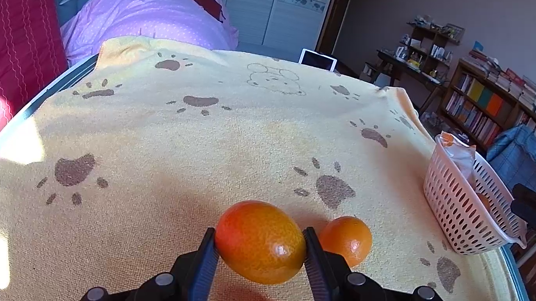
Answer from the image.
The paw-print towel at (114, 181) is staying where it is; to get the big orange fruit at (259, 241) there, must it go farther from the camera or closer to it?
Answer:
farther
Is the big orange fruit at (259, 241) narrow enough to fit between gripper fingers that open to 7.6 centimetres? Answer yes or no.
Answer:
yes
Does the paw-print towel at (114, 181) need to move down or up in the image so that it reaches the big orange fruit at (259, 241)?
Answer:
down
